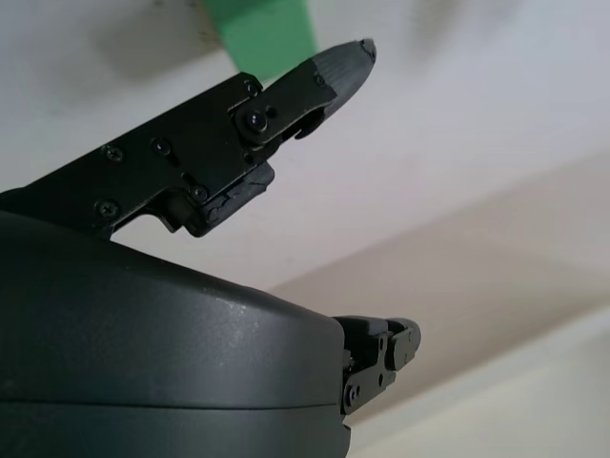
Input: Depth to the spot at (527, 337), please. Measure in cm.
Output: 56.7 cm
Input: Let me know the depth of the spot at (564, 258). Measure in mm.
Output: 609 mm
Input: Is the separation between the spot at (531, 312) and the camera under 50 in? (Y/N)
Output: Y
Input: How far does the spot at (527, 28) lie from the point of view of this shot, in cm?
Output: 34.4 cm
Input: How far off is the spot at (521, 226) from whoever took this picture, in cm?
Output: 63.6 cm
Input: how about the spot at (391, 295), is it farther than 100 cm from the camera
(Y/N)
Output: N
